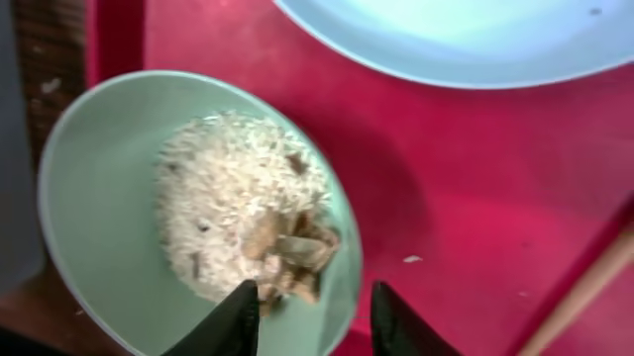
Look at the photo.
By how much, and which way, is the bowl seen at (89, 188) off to the side of the gripper?
1: 8 cm to the right 2: 8 cm to the left
2: 8 cm to the left
I need to point straight at the rice scraps seen at (228, 198). How much left/right, how much up/down?
1: 4 cm to the left, then 1 cm up 2: 4 cm to the right, then 1 cm up
1: 4 cm to the left, then 1 cm up
quick one: wrist camera frame, up or down for the fingers to point at the bowl seen at (89, 188)
1: down 2: up
2: up
